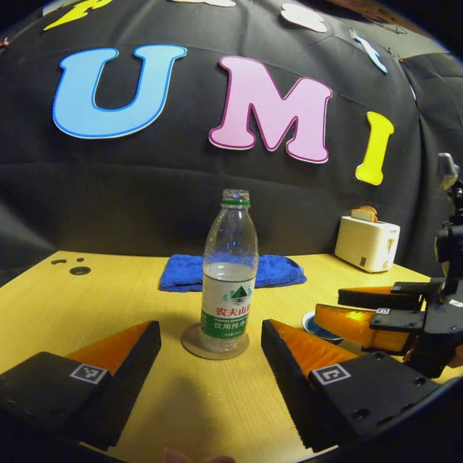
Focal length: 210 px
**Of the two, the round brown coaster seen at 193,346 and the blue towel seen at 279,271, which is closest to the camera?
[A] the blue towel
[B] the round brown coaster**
B

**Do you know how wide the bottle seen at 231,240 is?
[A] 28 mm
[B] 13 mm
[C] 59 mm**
C

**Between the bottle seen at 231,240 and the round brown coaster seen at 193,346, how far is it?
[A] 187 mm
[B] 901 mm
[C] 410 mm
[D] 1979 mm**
A

